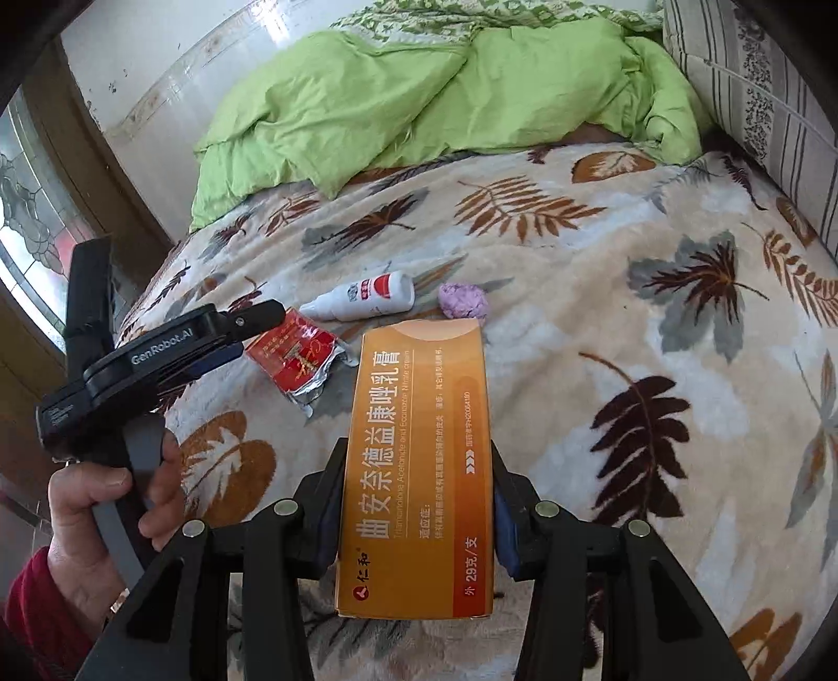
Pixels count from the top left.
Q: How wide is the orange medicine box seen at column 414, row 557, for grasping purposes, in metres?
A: 0.044
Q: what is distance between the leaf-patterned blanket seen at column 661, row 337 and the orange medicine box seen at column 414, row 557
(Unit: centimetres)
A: 19.0
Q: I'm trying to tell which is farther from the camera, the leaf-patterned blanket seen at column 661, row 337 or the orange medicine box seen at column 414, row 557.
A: leaf-patterned blanket
